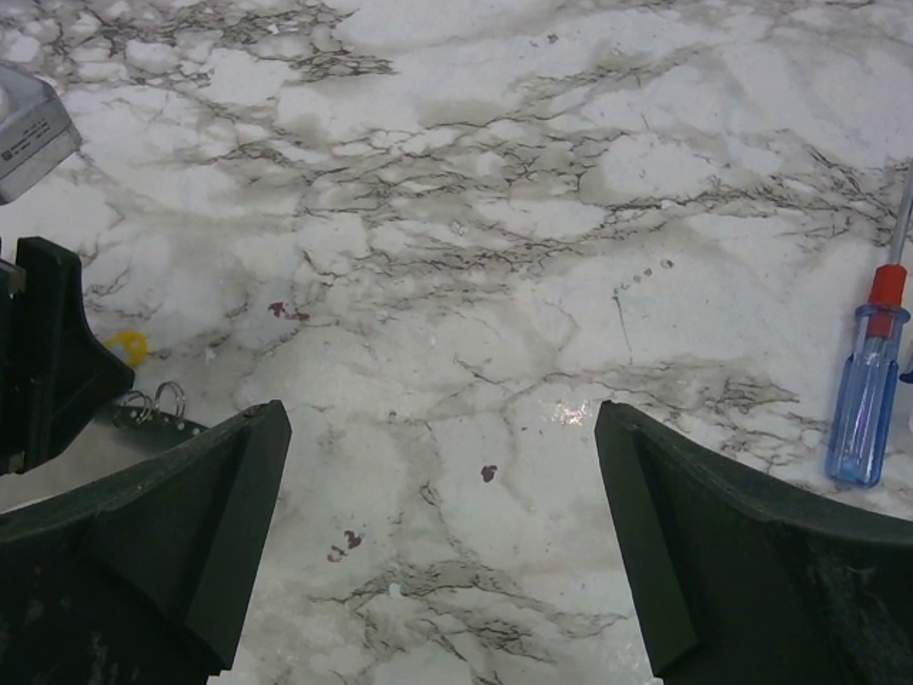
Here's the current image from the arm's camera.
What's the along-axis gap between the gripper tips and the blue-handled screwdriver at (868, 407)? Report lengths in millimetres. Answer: 75mm
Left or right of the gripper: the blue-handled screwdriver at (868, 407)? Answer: Right
